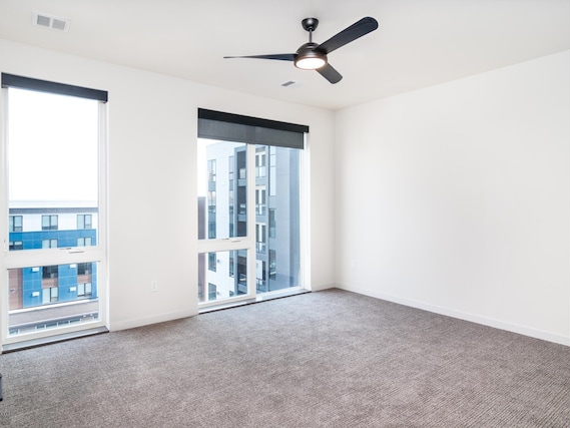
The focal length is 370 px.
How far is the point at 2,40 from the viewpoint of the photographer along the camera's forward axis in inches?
121

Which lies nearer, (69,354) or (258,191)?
(69,354)

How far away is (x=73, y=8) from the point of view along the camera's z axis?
2603mm

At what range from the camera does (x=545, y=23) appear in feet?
9.49

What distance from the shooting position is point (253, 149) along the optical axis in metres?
4.90

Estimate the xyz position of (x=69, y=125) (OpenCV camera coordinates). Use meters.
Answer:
(-2.15, -0.88, 3.60)

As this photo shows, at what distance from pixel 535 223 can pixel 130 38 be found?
4.11m

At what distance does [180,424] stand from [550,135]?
155 inches

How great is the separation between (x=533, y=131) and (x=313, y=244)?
2.95 metres

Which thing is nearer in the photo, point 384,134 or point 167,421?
point 167,421

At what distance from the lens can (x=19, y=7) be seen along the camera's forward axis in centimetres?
259

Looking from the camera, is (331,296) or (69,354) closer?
(69,354)

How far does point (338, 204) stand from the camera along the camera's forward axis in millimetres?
5647

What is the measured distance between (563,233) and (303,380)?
2765 mm

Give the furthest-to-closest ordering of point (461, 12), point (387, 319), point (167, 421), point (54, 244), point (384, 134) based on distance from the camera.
point (384, 134), point (387, 319), point (54, 244), point (461, 12), point (167, 421)

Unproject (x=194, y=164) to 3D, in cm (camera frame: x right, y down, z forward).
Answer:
(-106, -57, 428)

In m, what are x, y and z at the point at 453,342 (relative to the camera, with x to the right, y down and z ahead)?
(1.57, 1.20, 3.52)

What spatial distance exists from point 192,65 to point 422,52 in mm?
2220

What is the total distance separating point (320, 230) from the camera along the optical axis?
18.2 feet

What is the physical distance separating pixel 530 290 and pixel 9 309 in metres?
4.97

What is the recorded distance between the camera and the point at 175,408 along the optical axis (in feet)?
7.68

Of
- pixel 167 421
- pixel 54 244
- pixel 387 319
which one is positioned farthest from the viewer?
pixel 387 319

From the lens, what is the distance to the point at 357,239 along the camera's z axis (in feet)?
17.6
